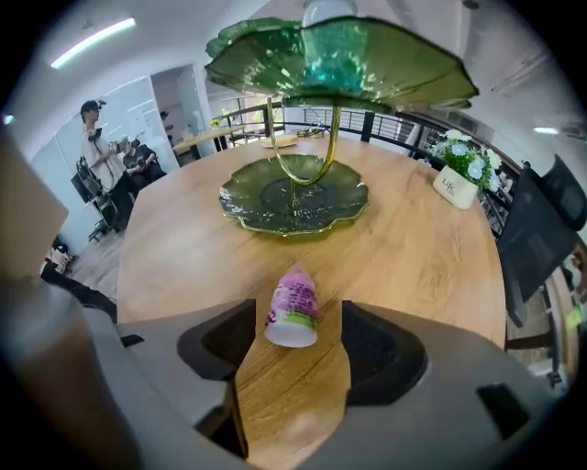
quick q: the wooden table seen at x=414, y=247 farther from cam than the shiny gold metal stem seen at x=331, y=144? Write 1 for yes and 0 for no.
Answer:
1
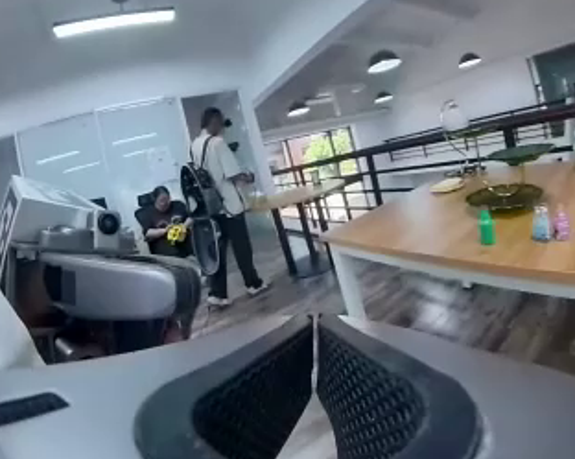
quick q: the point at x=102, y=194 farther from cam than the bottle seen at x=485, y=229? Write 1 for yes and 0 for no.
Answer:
1
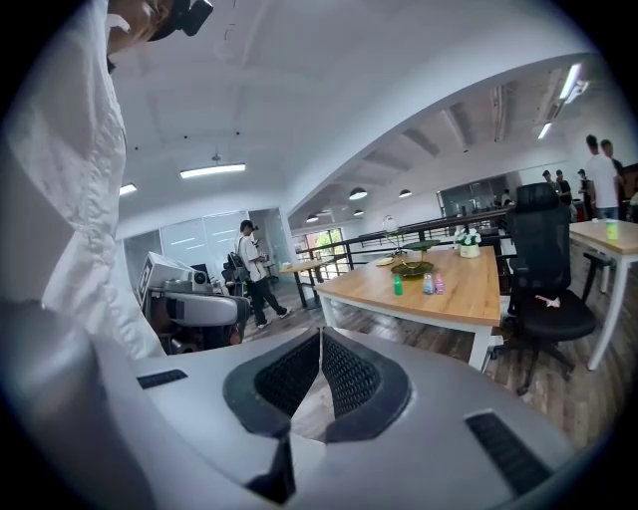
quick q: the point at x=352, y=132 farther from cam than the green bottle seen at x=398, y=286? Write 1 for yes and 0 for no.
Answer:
1
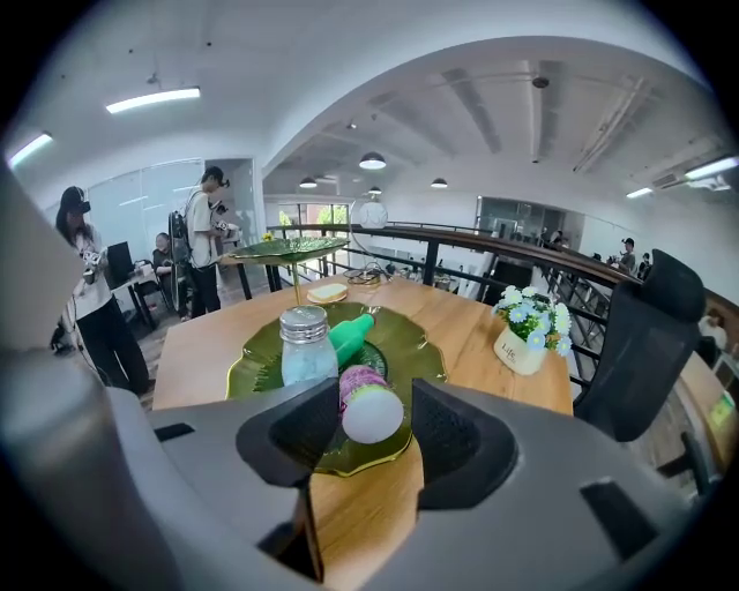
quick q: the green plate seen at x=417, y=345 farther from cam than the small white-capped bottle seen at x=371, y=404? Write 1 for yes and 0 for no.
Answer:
1
